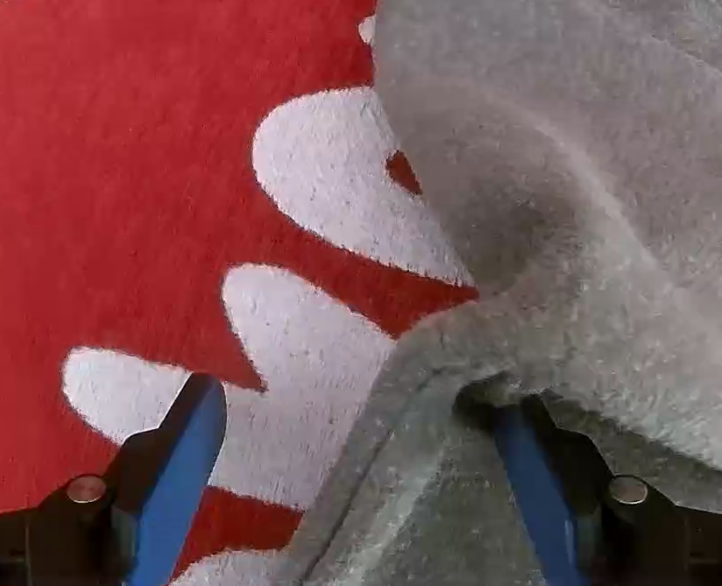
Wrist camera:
Input: Along the viewing direction, how far away is the point at 121,226? I need it in centimeters. No need to be exact. Leave out the unit.
Output: 16
Input: Let me check the distance from the point at 264,125 to the point at 121,226. I need it in centimeters. No need to be exact. Leave out the unit.
Output: 6
Input: How much further from the camera does the point at 9,151 appear to be than the point at 506,412? I need it in centimeters. No need to be exact. Leave out the unit.
Output: 7
Input: Given the point at 670,463 and the point at 98,247, return the one farther from the camera.
Output: point at 98,247
Input: What depth would a depth sensor at the camera report for the point at 264,125? I need it in centimeters. No need to be exact. Leave out the unit.
Output: 17
Input: Report the point-to-point distance between the point at 251,195 and the point at 506,412. I need it in centimeters. No need to be exact. Leave out the unit.
Output: 10
Input: Estimate the camera's range to the point at 251,195. I need it in centimeters. No need to be exact. Leave out the unit.
Output: 16
Input: Now find how far the point at 670,463 is from the point at 9,151. I need it in centimeters. No need to be exact. Leave out the unit.
Output: 24
